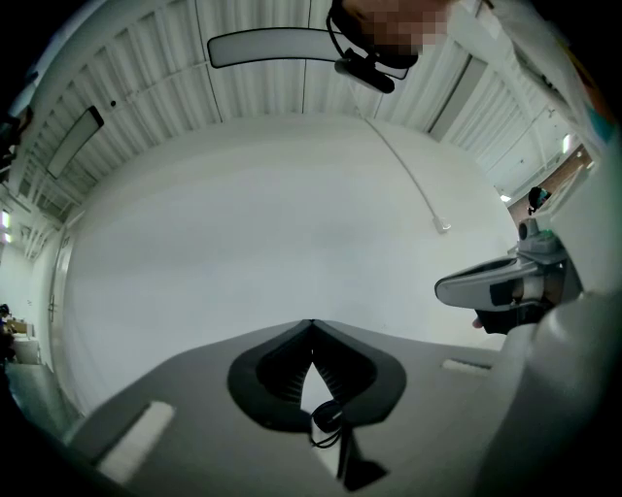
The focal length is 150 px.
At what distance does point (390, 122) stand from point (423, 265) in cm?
155.7

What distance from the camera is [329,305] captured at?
0.489 meters

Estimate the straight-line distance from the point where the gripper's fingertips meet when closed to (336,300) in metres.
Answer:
0.419

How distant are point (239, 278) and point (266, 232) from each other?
0.680 ft

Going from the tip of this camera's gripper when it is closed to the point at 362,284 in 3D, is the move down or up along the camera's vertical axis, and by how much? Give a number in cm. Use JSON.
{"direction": "down", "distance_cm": 9.0}

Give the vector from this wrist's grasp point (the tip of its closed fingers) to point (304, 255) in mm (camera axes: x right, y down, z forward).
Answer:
(-32, -19, 442)

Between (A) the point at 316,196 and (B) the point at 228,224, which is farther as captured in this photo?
(A) the point at 316,196

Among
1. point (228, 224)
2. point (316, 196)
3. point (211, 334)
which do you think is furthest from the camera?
point (316, 196)

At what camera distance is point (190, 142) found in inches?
34.06

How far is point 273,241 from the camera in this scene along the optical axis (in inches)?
22.32

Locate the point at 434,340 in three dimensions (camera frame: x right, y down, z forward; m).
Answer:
(0.514, 0.390, 0.440)

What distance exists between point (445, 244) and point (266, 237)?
0.888m

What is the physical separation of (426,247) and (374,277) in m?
0.335

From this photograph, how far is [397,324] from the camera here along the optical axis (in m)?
0.470

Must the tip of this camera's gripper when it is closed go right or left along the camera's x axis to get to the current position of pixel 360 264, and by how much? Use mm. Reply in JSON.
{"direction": "right", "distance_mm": 183}

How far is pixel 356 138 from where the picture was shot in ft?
3.017

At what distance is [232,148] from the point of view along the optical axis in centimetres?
80.4

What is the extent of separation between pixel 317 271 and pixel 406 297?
377 mm

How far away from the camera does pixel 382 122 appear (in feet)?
3.704

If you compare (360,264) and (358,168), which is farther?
(358,168)

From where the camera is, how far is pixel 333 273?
0.533m

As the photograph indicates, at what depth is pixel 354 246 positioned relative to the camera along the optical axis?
22.86 inches

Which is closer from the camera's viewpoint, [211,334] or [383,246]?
[211,334]

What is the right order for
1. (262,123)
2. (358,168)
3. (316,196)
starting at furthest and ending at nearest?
(262,123) → (358,168) → (316,196)

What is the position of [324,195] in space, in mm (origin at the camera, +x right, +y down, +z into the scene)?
(62, -242, 669)

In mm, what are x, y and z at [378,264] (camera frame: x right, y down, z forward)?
(271, 72, 556)

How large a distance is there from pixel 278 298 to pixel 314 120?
1.337 m
